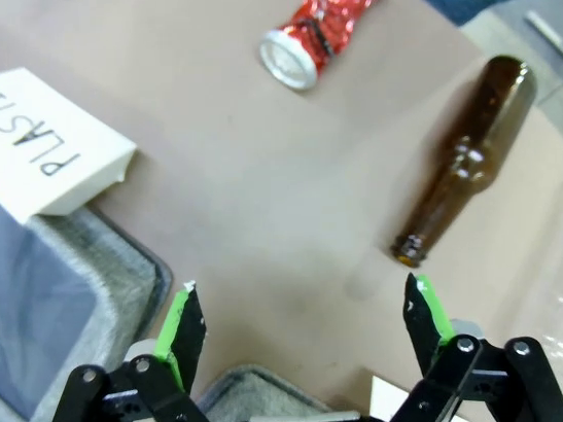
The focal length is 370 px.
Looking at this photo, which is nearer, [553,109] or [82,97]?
[82,97]

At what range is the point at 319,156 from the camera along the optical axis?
0.274 m

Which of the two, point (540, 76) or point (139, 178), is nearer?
point (139, 178)

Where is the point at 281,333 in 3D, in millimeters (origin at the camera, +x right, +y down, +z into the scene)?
(0, 89, 262)

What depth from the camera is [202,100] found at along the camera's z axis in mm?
268

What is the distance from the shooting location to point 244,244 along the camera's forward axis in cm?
26.4

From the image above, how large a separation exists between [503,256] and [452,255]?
5.6 cm

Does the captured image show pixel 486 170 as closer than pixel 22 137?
No

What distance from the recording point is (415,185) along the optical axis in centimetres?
28.0

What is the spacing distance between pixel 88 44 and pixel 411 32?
0.275 metres

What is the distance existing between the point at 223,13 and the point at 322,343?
0.878ft

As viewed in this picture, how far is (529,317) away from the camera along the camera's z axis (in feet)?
0.935

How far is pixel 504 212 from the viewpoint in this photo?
0.947ft

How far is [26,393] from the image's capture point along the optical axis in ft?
0.758

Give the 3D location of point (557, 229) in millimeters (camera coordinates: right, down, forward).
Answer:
(266, 19, 295)

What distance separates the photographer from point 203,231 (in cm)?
26.1

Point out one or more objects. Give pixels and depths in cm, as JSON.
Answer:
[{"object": "red can", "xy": [324, 16], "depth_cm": 24.0}]

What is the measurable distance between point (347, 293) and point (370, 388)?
79 millimetres
